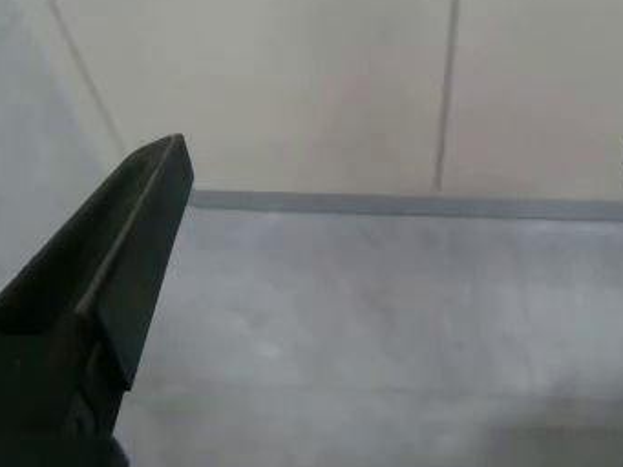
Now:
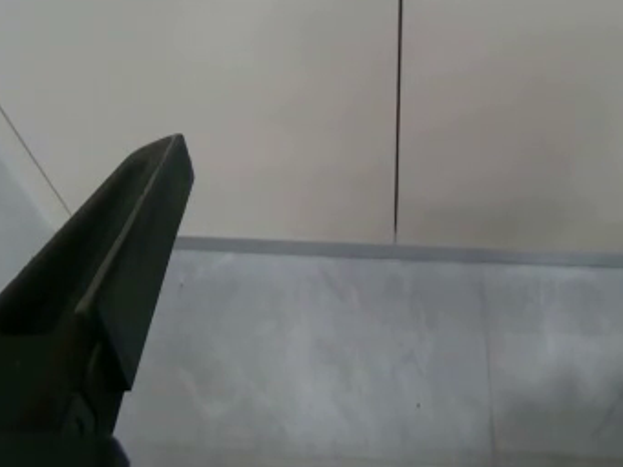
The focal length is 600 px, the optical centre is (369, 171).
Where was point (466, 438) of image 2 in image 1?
[506, 373]
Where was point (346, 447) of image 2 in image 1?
[394, 383]
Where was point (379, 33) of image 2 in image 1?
out of view
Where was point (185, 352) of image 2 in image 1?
[238, 301]
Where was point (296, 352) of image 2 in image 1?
[342, 300]
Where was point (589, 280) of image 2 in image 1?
[613, 232]
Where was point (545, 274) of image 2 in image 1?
[572, 228]
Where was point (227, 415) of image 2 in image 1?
[281, 355]
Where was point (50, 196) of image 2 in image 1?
[115, 150]
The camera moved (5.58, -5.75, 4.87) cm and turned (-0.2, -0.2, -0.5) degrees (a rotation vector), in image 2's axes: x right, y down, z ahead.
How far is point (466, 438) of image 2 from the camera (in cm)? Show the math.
Same point in image 1: (506, 373)
Lens distortion: small
Without the rotation = (506, 373) rotated by (0.2, 0.2, 0.5) degrees = (506, 372)
Shift in y = 372 − 438 = -66 px
Pixels from centre = 372 − 171 = 201 px
Depth = (focal length × move down − pixels from centre × move ahead) / shift = (600 × (-5.75) − 201 × 4.87) / (-66) = (-3450 − 978.87) / (-66) = -4428.87 / (-66) = 67.1 cm
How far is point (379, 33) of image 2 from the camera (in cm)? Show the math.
Same point in image 1: out of view, so can't triangulate
Estimated depth ≈ 48.3 cm
